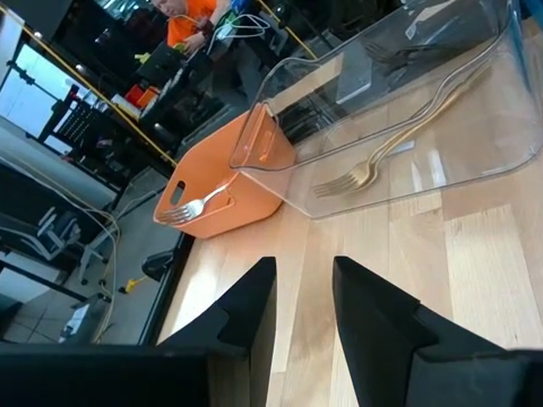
The camera sees the point at (283, 312) at a depth of 34.7 centimeters.
Between the point at (127, 313) and the silver fork at pixel (184, 208), the greater distance from the camera belongs to the point at (127, 313).
The point at (485, 182) and the silver fork at pixel (184, 208) are 38.2 centimeters apart.
The point at (432, 126) and the point at (114, 291) sit about 341.9 centimeters from each other.
